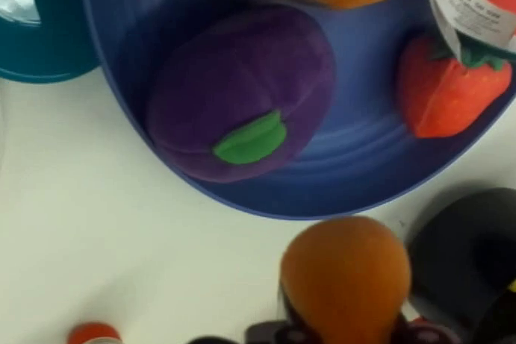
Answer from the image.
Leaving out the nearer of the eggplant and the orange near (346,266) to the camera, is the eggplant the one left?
yes
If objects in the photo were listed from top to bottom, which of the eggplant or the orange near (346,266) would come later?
the orange
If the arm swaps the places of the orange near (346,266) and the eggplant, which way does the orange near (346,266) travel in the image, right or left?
left
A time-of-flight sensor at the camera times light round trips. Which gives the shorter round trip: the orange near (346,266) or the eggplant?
the orange
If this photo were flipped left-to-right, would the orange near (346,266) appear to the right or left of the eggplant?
left
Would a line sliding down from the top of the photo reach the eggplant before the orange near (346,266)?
yes
